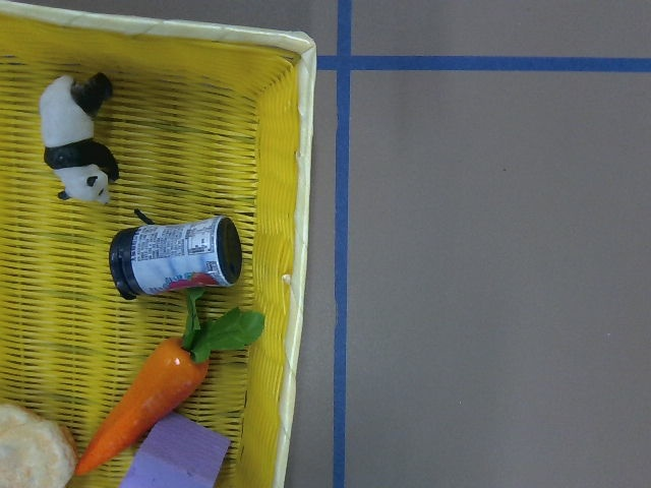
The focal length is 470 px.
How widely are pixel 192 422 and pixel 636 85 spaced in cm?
41.9

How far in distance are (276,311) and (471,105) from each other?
20.5cm

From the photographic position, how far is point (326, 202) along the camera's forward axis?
1.157 ft

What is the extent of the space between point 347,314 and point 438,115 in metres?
0.17

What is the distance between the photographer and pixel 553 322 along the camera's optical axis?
377 millimetres

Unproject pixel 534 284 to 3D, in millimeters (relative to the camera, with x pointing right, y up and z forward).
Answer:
(165, -33, 371)

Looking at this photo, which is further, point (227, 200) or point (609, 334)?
point (609, 334)

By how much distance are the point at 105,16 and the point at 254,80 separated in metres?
0.09

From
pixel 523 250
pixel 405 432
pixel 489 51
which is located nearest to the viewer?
pixel 489 51

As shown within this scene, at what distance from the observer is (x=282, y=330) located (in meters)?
0.31

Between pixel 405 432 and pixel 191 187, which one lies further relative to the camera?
pixel 405 432

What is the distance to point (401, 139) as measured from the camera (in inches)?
13.61

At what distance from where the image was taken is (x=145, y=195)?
0.34 m

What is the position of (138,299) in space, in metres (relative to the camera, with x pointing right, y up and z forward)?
(-0.141, -0.043, 0.355)

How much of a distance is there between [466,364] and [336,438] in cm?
12.4

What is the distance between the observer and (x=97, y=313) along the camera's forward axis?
356mm

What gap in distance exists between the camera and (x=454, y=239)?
14.26 inches

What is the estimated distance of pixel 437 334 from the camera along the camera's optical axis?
37.7cm

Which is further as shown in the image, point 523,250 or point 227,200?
point 523,250

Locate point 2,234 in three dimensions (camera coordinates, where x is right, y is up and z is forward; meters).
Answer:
(-0.237, 0.006, 0.344)

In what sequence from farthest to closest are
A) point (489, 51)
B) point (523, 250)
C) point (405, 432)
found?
1. point (405, 432)
2. point (523, 250)
3. point (489, 51)

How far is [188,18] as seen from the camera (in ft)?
1.07

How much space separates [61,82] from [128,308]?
164mm
